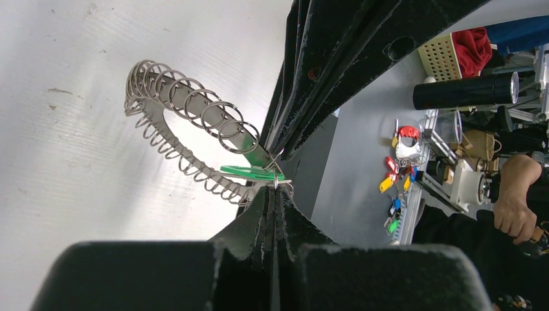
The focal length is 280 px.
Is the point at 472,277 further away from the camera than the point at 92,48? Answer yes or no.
no
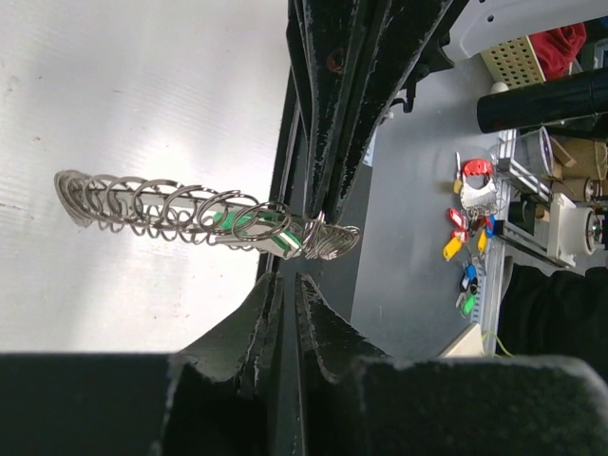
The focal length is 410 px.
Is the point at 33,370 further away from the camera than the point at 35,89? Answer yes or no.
no
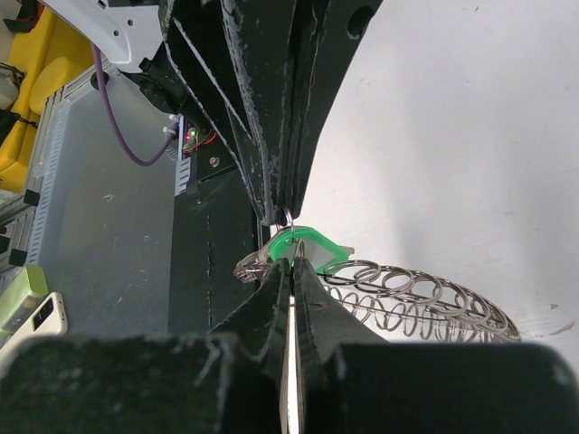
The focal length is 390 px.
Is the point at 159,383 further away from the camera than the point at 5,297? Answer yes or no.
no
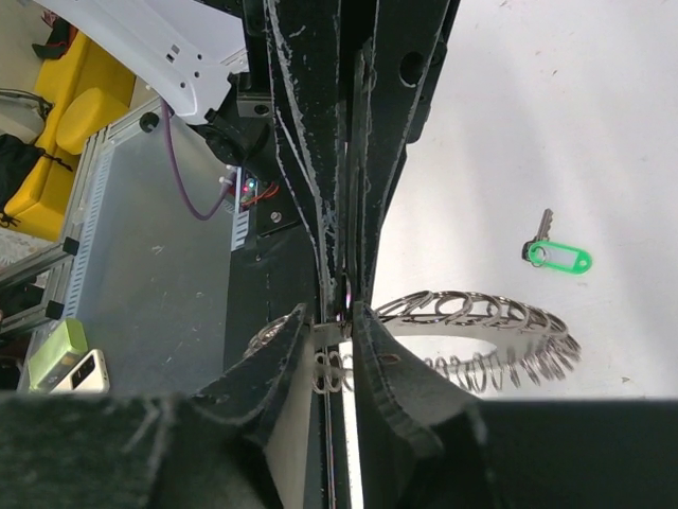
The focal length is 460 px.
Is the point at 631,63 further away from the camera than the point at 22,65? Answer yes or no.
no
